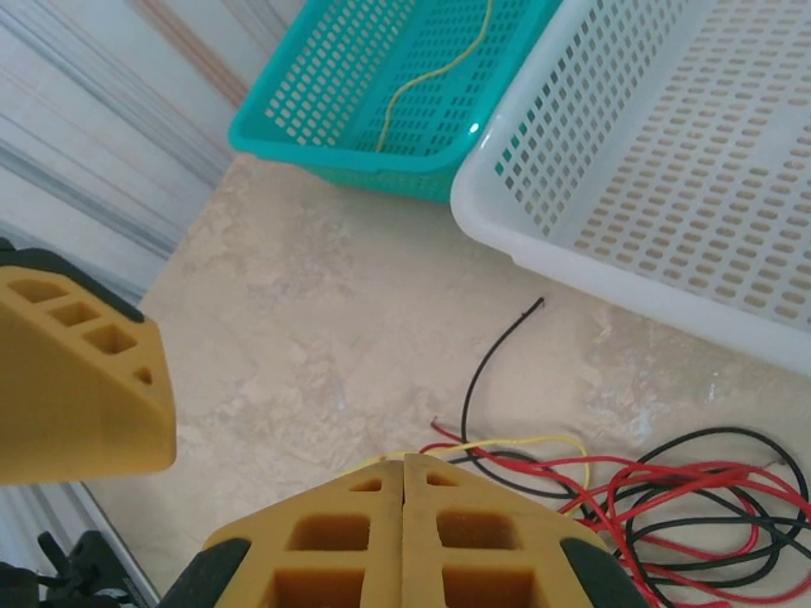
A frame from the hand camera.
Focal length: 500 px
The Euclidean distance from the gripper fingertips to the white basket near 638,171 is 34cm.
